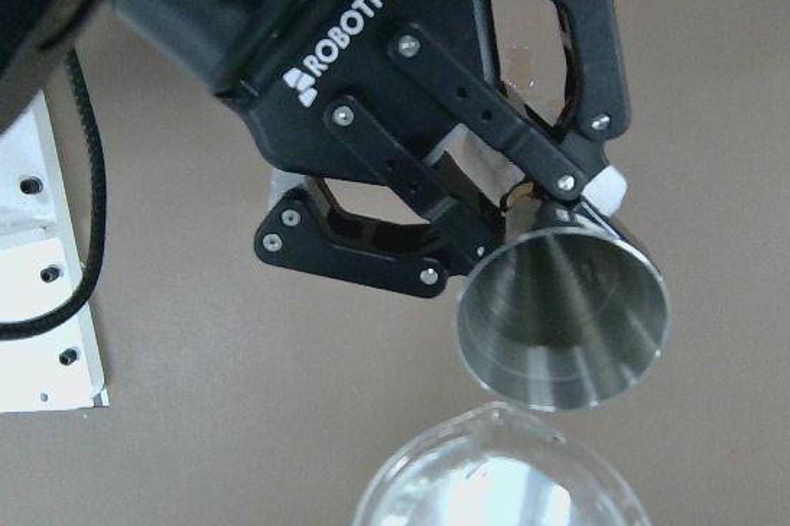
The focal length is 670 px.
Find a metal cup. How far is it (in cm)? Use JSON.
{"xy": [563, 311], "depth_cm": 17.9}
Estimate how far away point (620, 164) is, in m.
0.396
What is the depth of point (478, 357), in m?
0.160
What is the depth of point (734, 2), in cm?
37.0
